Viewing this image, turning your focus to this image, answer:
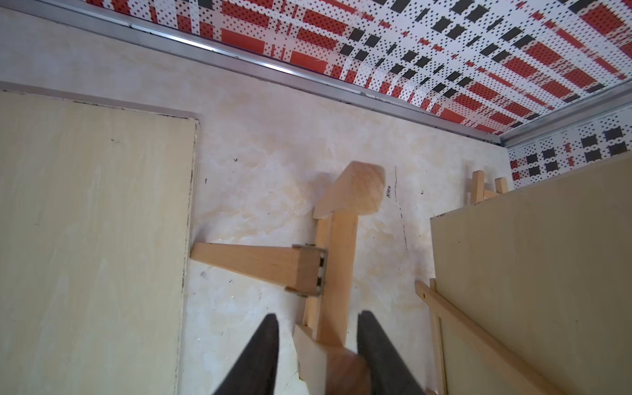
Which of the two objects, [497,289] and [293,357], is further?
[293,357]

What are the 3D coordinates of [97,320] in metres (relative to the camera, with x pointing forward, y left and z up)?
(0.242, 0.224, -0.117)

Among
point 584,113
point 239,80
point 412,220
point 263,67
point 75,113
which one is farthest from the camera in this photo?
point 584,113

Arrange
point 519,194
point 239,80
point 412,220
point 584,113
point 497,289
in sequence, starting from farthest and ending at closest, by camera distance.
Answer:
point 584,113 > point 412,220 > point 239,80 > point 497,289 > point 519,194

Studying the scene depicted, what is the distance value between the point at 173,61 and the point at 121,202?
0.194m

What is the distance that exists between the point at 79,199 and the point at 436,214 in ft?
1.740

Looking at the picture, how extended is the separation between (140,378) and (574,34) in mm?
717

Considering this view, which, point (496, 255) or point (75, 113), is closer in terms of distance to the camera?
point (496, 255)

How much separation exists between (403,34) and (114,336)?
53.2 cm

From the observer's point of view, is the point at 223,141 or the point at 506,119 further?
the point at 506,119

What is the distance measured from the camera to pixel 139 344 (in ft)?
0.820

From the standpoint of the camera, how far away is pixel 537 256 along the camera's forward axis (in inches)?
7.02

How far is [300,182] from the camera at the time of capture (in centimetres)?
35.8

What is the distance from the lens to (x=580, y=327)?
14.9cm

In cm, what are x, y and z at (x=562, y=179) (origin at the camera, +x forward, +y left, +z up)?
(15.8, -16.9, 1.2)

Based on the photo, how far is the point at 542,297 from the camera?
17.4 centimetres

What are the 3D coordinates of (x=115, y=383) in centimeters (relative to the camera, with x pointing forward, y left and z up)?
(23.8, 20.1, -17.5)

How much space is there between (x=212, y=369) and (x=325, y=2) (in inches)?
18.32

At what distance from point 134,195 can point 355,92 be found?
0.393m

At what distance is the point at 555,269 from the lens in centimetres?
16.4

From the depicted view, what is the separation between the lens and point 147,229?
0.894ft

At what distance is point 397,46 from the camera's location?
39.3cm

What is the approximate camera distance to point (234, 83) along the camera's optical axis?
350mm
